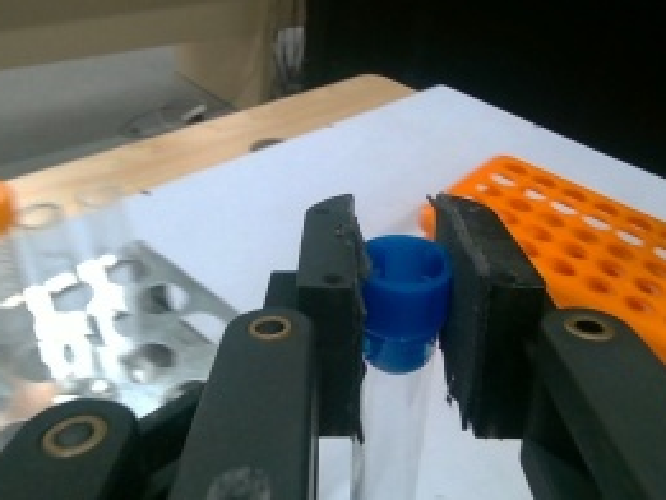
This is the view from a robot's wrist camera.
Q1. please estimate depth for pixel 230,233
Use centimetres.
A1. approx. 38.0 cm

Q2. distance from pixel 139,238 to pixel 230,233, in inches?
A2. approx. 2.3 in

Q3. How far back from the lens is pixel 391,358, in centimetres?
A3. approx. 9.9 cm

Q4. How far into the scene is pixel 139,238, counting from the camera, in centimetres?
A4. approx. 36.4 cm

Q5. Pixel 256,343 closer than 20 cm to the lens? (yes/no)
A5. yes

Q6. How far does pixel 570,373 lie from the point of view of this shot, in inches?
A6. approx. 2.5 in

